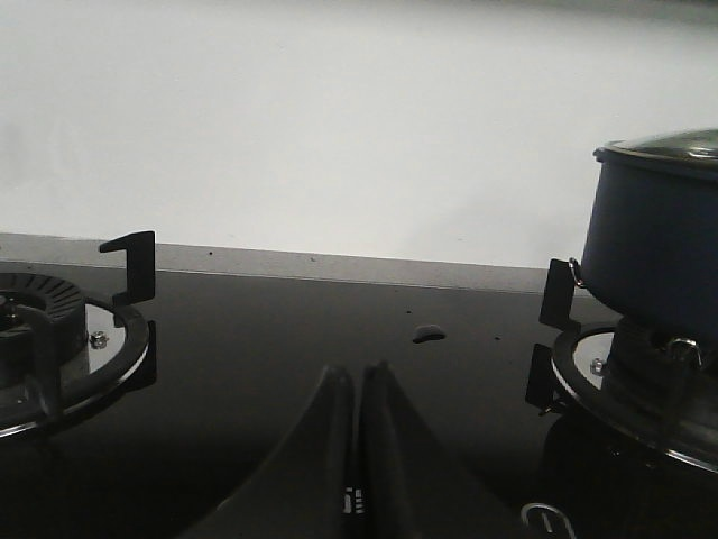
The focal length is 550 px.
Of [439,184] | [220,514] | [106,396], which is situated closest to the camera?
[220,514]

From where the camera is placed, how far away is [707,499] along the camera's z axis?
10.24 inches

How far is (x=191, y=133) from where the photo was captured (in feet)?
1.753

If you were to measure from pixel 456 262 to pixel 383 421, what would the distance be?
51.9cm

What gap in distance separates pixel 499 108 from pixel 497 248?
0.481ft

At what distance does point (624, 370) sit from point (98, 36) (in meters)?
0.504

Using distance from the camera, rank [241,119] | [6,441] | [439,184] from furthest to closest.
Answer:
1. [439,184]
2. [241,119]
3. [6,441]

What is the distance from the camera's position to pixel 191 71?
20.34 inches

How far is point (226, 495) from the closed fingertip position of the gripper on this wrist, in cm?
15.6

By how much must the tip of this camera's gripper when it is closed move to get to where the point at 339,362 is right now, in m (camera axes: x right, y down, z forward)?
(-0.013, 0.042, 0.247)

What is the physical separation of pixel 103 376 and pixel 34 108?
332 mm

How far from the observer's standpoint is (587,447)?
29.4cm

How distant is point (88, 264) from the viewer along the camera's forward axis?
494 mm

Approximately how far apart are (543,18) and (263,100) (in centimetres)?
27.6

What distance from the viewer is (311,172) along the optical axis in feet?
1.823

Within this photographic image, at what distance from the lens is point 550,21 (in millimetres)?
527

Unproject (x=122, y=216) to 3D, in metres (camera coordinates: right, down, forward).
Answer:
(-0.237, -0.031, 0.557)

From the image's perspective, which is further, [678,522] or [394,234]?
[394,234]

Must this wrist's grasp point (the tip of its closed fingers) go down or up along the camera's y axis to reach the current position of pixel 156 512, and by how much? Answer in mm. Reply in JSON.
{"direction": "down", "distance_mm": 76}

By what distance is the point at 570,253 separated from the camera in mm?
601

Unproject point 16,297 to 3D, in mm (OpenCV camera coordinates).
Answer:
(-211, 31, 343)

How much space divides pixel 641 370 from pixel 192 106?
0.432 m

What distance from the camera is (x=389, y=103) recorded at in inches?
21.23

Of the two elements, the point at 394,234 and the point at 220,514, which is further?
the point at 394,234

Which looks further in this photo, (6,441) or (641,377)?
(641,377)

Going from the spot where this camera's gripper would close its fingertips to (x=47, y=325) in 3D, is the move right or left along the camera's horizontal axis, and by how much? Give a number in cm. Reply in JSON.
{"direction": "left", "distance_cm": 14.1}

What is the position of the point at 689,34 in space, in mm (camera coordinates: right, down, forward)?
(320, -207, 542)
